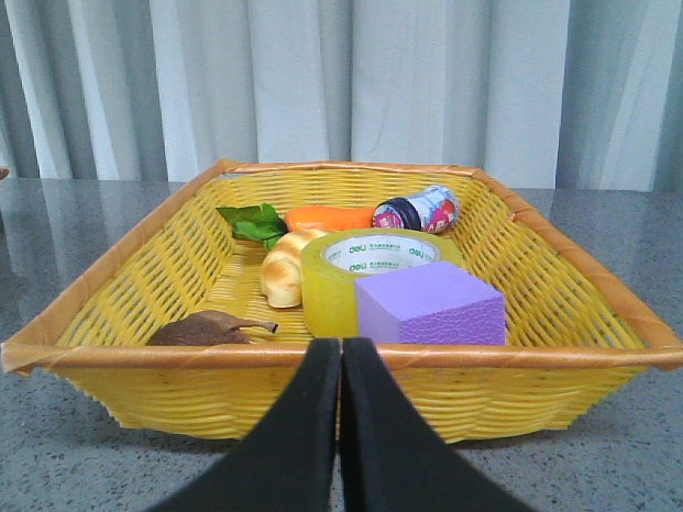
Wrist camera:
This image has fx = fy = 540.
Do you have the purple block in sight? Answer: Yes
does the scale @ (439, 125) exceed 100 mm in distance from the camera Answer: No scale in view
